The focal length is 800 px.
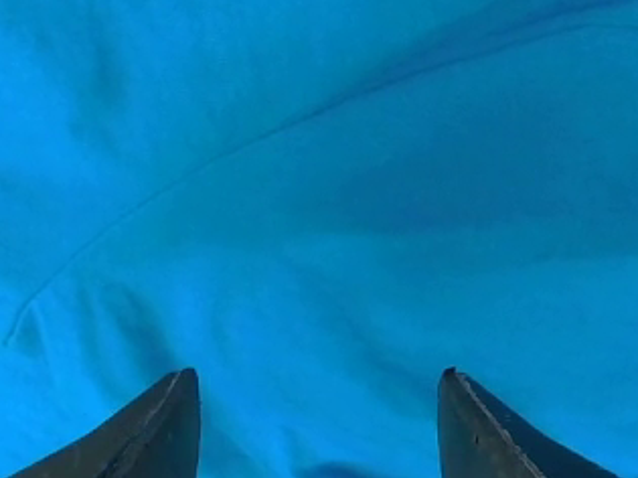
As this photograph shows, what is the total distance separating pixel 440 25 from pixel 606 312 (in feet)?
0.252

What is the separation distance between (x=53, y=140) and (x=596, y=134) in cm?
11.7

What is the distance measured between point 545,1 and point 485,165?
0.035m

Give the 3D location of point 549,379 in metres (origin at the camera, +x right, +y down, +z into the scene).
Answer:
(0.057, 0.035, 0.194)

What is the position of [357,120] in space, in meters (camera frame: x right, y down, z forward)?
(0.008, -0.025, 0.170)

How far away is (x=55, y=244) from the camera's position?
0.643 ft

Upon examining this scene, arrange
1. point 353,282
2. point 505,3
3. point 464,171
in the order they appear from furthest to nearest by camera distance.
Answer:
1. point 353,282
2. point 464,171
3. point 505,3

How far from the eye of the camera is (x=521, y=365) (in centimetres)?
19.3

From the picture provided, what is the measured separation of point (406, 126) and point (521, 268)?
43 mm

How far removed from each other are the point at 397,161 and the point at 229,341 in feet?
0.222

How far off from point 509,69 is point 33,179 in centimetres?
11.0

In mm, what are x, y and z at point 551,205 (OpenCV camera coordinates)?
(50, -7, 172)

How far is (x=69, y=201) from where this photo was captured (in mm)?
190

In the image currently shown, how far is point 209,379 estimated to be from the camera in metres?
0.213

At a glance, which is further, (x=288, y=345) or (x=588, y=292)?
(x=288, y=345)

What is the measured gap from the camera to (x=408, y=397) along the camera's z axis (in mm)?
204

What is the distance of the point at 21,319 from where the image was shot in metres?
0.209

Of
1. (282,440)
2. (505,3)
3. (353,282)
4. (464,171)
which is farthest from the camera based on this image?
(282,440)

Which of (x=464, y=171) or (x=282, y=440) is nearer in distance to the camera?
(x=464, y=171)

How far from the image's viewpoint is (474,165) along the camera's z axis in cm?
17.0

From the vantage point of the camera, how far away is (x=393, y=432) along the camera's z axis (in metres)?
0.210

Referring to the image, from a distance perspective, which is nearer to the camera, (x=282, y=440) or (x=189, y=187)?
(x=189, y=187)

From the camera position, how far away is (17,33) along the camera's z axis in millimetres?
165
